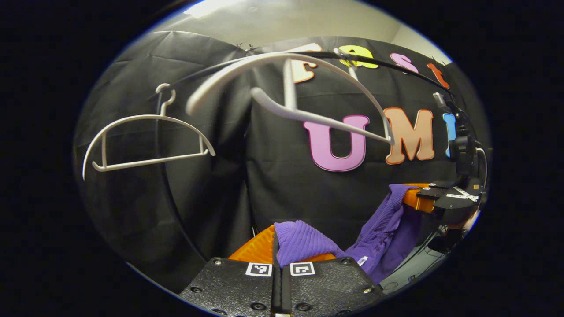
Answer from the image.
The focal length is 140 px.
what depth is point 206,217 at
Options: 27.3 centimeters | 49.0 centimeters
49.0 centimeters

How far away does point 398,121 sit from the point where this was shot?
Options: 162.0 centimeters | 311.3 centimeters | 84.3 centimeters | 43.9 centimeters
43.9 centimeters

When you look at this photo, can you tell me which of the two, point 168,143 or point 343,238, is positioned farther away from the camera that took it?
Options: point 343,238 | point 168,143
point 343,238

Depth to point 197,169, please.
Options: 46.5 centimeters | 131.1 centimeters | 78.0 centimeters | 220.3 centimeters
46.5 centimeters

